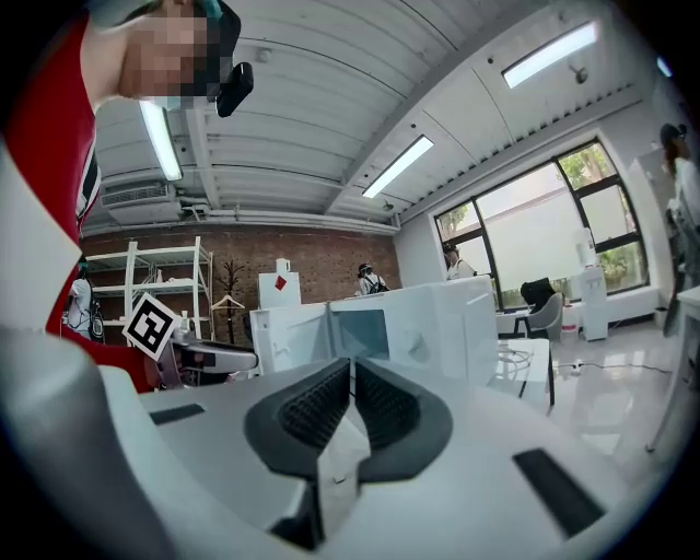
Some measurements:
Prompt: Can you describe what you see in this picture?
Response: My gripper's black, textured fingers are in front of a white, box-like appliance in a bright room with a brick wall, shelves and a large window, with a person in red close by on the left and other people further back.

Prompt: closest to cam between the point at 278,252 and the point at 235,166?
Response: The point at 235,166

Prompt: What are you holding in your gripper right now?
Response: Nothing that I can see.

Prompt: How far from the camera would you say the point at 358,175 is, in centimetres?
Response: 201cm

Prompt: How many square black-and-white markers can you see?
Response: There is one square black-and-white marker.

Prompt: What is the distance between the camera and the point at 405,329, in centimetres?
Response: 24cm

